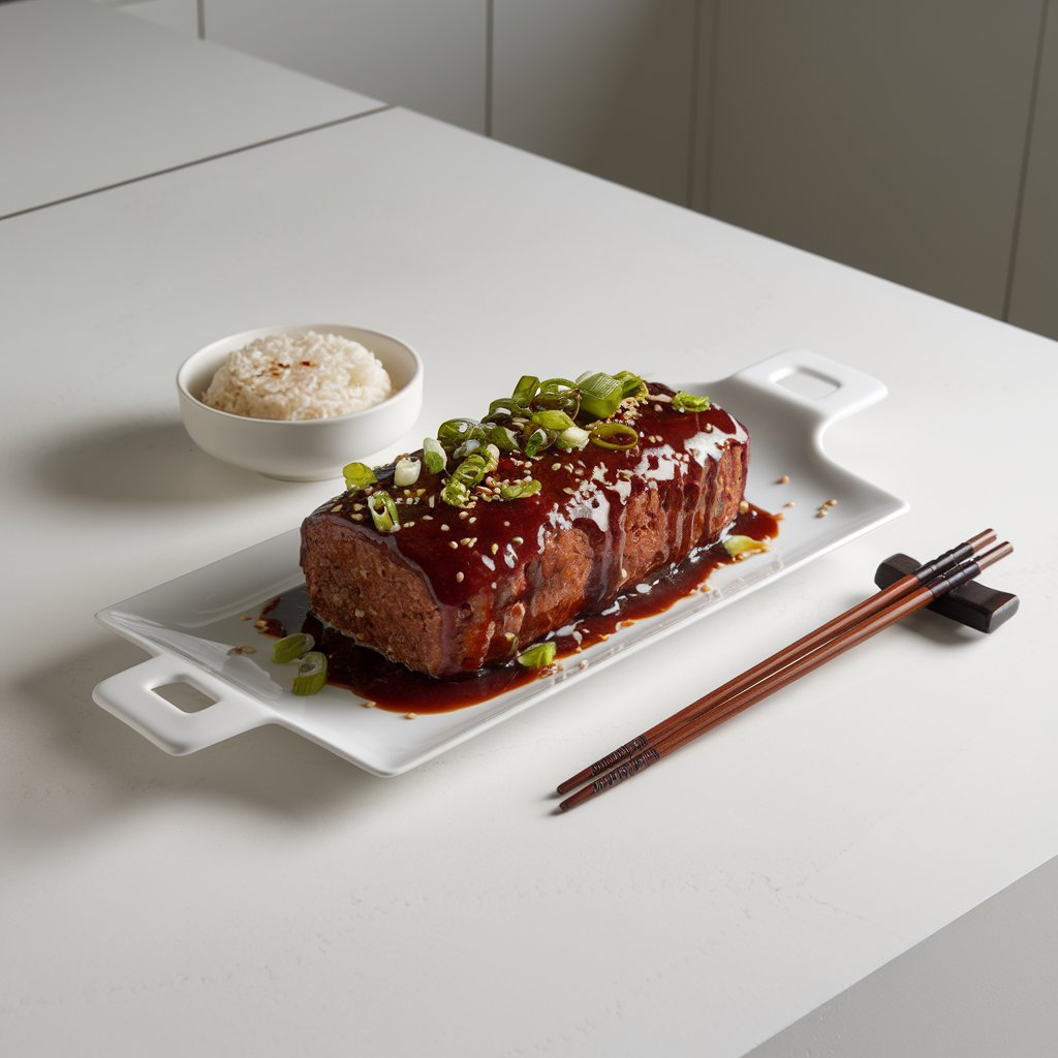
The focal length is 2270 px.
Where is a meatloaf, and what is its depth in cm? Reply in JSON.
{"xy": [524, 538], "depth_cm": 91.2}
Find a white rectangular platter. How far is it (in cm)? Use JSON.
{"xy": [398, 743], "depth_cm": 87.6}
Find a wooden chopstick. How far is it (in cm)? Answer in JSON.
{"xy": [781, 674], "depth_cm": 92.5}
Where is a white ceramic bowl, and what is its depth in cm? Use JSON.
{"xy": [304, 434], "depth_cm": 104.0}
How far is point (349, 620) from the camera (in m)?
0.930
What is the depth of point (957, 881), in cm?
84.2
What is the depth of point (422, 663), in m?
0.909
